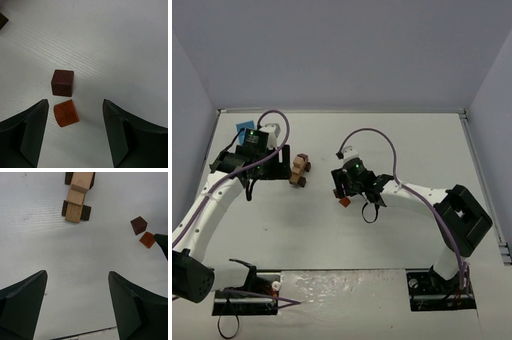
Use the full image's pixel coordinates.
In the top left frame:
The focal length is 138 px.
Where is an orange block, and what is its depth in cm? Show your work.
Pixel: (66, 112)
Endpoints: (61, 102), (69, 124)
Apparent size = √((69 - 61)² + (124 - 102)²) = 23 px
Real size ≈ 3.5 cm
Distance = focal length · real size / apparent size = 138 · 3.5 / 23 = 21.0 cm
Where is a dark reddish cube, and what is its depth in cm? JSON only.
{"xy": [62, 83], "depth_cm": 19.3}
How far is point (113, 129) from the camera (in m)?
0.105
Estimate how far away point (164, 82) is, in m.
0.202
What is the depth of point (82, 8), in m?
0.209
